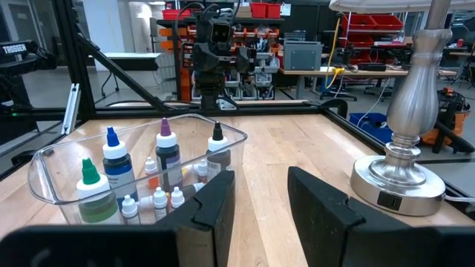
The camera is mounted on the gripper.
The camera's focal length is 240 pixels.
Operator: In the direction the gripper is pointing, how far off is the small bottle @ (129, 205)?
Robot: about 113 mm
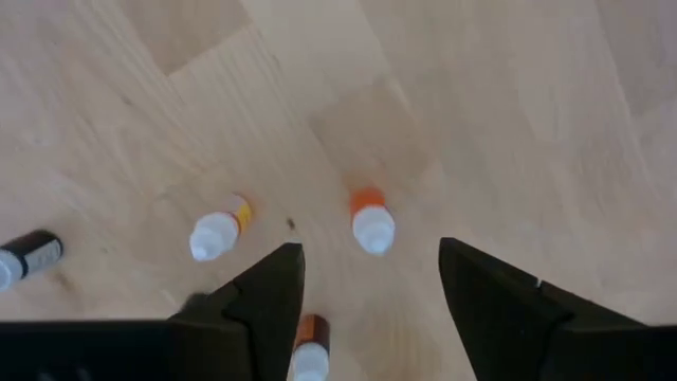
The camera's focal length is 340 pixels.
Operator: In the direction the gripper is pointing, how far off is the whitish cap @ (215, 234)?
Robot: about 30 mm
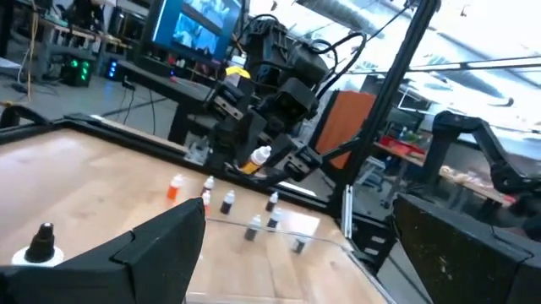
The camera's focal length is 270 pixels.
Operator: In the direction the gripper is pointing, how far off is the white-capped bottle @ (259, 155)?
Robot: about 220 mm
